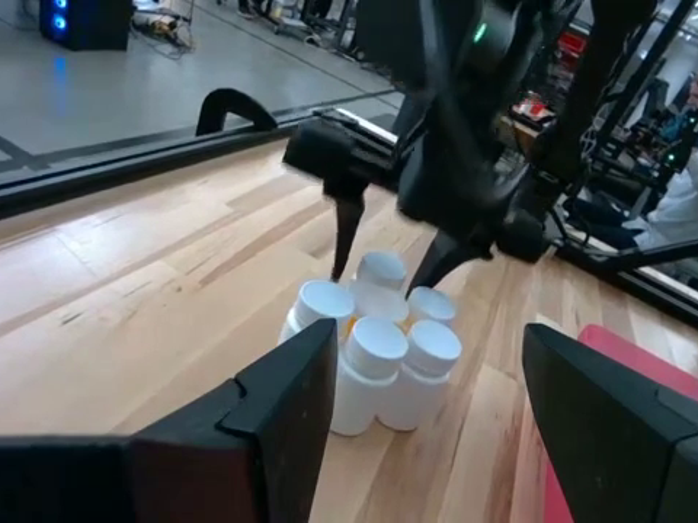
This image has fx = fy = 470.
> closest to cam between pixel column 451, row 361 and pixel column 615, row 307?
pixel column 451, row 361
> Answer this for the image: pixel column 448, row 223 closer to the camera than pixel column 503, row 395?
Yes
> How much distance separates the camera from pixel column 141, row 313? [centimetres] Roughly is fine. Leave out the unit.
33
